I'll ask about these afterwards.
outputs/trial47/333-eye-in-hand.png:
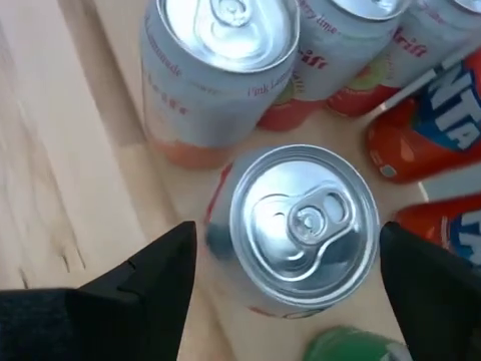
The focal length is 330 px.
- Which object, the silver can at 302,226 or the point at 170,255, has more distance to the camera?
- The silver can at 302,226.
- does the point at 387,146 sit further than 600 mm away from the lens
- No.
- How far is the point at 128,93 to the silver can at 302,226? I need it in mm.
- Approx. 222 mm.
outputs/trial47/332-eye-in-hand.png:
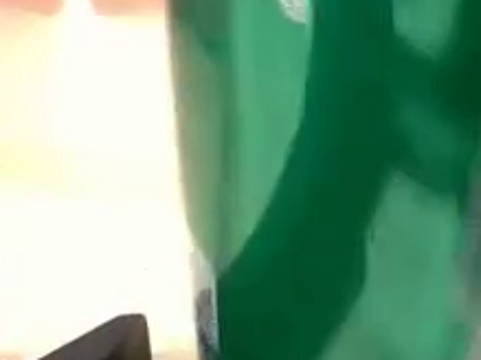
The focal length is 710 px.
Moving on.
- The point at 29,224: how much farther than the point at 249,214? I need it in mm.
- Approx. 75 mm.
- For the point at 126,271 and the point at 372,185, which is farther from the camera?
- The point at 126,271.
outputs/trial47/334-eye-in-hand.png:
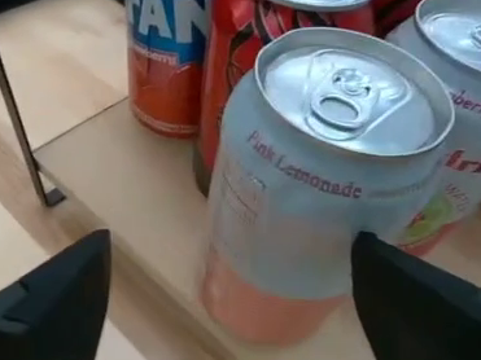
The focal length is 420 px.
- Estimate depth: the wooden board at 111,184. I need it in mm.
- Approx. 229 mm.
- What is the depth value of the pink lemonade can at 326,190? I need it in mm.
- Approx. 104 mm.
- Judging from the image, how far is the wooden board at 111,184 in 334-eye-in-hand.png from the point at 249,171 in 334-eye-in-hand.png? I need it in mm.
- Approx. 137 mm.
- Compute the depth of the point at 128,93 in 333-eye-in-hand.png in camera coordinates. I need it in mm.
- Approx. 275 mm.
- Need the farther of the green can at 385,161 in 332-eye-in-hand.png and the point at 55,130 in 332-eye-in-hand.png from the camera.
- The point at 55,130 in 332-eye-in-hand.png.
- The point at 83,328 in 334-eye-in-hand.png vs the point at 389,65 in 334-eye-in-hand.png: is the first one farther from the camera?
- No.
